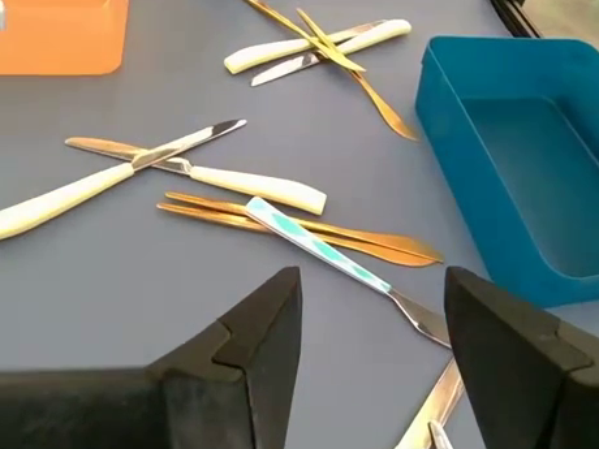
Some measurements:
### How far does the camera sit from pixel x=0, y=292?
Approx. 0.277 meters.

### So how far away from us is pixel x=177, y=289 in this picture?
Approx. 0.288 meters.

### How much farther away does pixel x=507, y=14 sit than pixel x=429, y=74?
Approx. 0.159 meters.

### From the camera's point of view, is pixel x=469, y=380 more than 0.058 meters away?
Yes.

### Straight-line distance, pixel x=406, y=298 to pixel x=469, y=380?
Approx. 0.215 meters.

### Find the depth of pixel x=220, y=271.
Approx. 0.298 meters.

### What depth does the camera see pixel x=406, y=298 at?
Approx. 0.296 meters.

### Please determine how far apart pixel x=220, y=271 and pixel x=177, y=289 are.
Approx. 0.031 meters.

